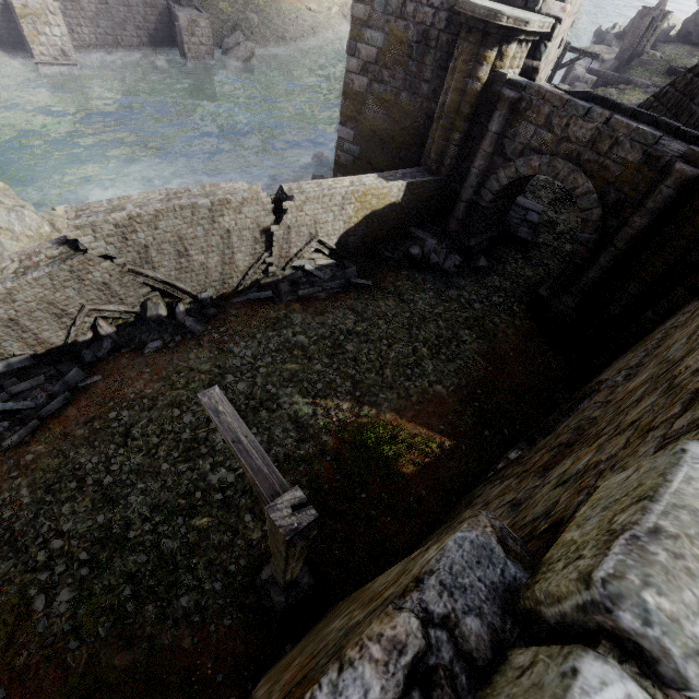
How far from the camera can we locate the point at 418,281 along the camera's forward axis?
37.7 feet

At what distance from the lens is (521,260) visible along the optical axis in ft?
42.0

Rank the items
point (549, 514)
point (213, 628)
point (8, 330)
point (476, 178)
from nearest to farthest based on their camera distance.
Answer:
1. point (549, 514)
2. point (213, 628)
3. point (8, 330)
4. point (476, 178)

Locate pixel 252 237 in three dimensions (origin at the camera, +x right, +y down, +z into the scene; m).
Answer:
(-2.66, -3.08, 9.62)

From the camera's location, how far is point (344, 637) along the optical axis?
122 centimetres

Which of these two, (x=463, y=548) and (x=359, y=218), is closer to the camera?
(x=463, y=548)

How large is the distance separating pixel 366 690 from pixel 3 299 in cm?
1005

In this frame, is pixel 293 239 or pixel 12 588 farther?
pixel 293 239

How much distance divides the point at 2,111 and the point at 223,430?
30011mm

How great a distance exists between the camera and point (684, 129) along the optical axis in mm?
8289

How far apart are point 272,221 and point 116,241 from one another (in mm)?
3738

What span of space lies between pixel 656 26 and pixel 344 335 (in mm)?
47744

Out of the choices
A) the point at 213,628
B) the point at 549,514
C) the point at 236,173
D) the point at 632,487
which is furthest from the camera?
the point at 236,173

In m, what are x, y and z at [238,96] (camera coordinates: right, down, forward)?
(-8.28, -18.88, 26.09)

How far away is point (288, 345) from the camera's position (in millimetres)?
9406

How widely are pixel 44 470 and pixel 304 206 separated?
833cm

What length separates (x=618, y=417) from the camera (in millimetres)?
2797

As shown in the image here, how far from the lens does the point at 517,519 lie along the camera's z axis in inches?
107

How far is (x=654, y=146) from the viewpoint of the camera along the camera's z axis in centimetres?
770

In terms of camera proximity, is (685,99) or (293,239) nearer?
(293,239)

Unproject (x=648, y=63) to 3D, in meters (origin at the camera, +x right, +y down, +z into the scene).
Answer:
(28.69, -27.43, 33.56)

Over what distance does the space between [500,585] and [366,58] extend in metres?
14.6

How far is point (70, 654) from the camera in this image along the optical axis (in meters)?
5.45
